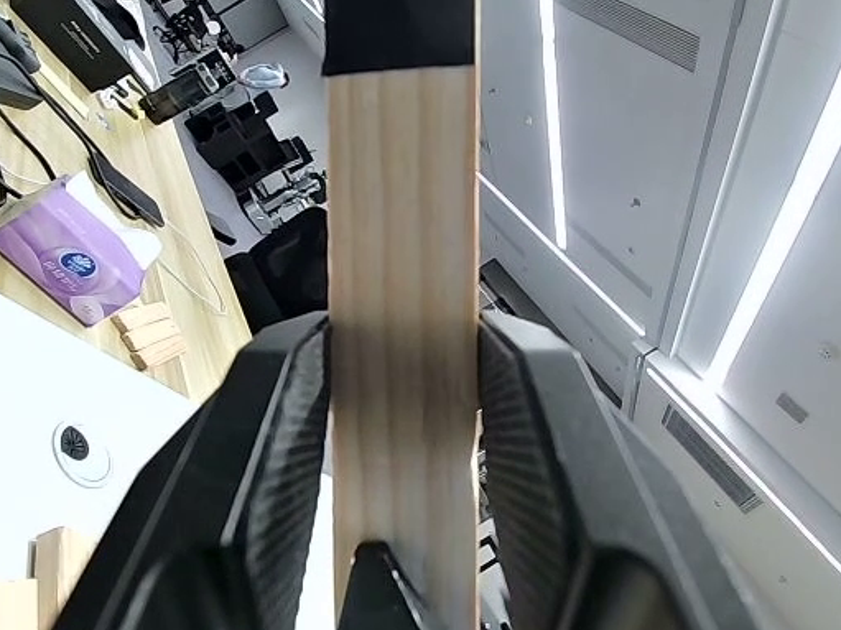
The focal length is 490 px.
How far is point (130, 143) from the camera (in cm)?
104.9
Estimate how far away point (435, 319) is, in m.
0.091
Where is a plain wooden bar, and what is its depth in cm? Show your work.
Location: (404, 142)
Edge pixels: (402, 71), (403, 568)
Apparent size = sqrt((403 - 402)^2 + (568 - 71)^2) = 497 px
Actual size: about 9.3 cm
Depth = focal length * actual size / apparent size = 490 * 9.3 / 497 = 9.2 cm
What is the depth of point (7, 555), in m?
0.292
